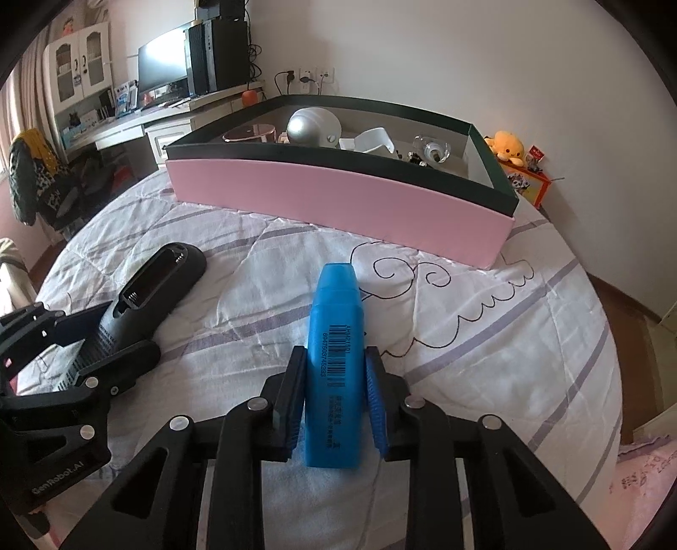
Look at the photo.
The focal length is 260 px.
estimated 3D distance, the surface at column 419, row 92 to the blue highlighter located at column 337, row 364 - 1233 mm
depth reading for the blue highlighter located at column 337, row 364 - 105 mm
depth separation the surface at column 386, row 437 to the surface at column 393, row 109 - 216 mm
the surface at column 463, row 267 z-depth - 160 mm
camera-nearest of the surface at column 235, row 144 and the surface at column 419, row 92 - The surface at column 235, row 144
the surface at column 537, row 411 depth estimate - 94 mm
